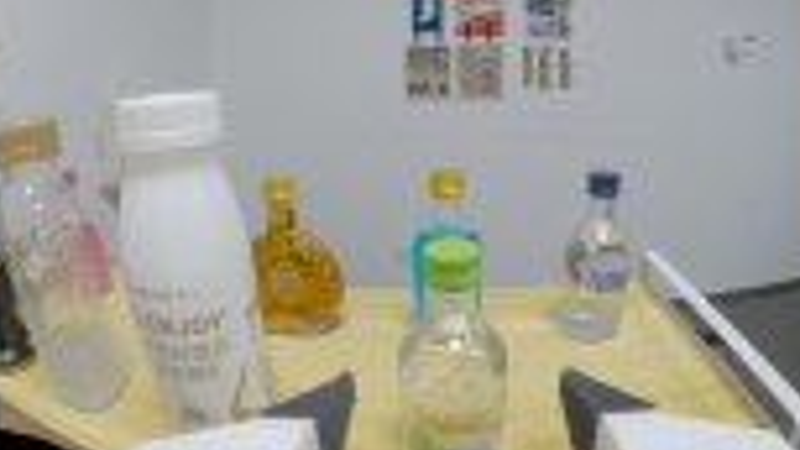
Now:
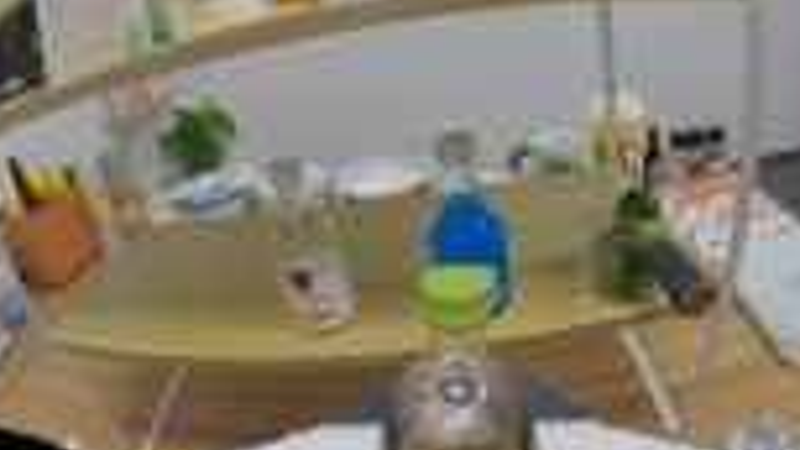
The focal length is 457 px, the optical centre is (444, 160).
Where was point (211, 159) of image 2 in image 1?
hidden
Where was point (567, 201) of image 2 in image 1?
out of view
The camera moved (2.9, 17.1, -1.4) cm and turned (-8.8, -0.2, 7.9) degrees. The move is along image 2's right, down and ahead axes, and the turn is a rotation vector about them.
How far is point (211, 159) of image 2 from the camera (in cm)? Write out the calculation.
Same point in image 1: hidden, so can't triangulate
Depth by eye: about 138.4 cm
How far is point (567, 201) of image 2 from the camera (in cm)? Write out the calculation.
Same point in image 1: out of view, so can't triangulate
Depth by eye: about 35.5 cm
